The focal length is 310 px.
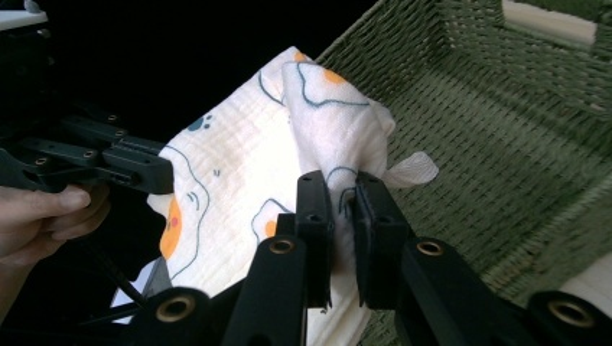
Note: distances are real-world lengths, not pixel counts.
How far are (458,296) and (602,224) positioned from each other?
189 mm

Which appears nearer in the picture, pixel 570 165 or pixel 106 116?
pixel 106 116

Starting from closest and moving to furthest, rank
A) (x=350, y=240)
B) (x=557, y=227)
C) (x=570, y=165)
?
(x=350, y=240) < (x=557, y=227) < (x=570, y=165)

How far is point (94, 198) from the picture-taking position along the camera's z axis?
0.716 ft

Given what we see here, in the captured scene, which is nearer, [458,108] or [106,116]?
[106,116]

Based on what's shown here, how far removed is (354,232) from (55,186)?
0.169 metres

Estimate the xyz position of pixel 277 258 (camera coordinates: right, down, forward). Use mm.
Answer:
(-6, 18, 67)

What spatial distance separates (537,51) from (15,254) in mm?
436

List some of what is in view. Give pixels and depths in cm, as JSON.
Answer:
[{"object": "cloth", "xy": [238, 189], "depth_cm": 16.6}]

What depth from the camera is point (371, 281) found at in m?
0.078

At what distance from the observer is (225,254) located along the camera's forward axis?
0.153 meters

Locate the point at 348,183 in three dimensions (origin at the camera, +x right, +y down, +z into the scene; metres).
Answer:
(0.014, 0.004, 0.104)

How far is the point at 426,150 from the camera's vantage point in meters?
0.335

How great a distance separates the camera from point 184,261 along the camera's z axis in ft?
0.546

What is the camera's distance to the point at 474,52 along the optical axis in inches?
13.56

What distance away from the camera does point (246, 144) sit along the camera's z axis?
171 mm

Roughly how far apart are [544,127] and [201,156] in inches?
11.62

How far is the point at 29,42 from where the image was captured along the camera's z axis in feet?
0.615
